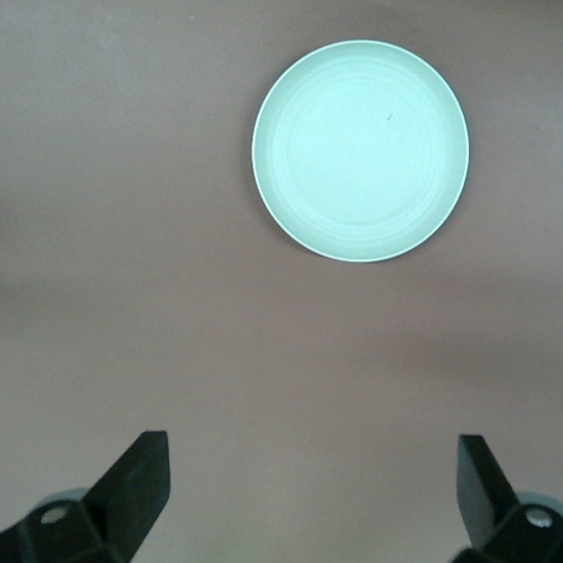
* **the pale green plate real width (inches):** 8.8
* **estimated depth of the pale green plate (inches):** 20.8
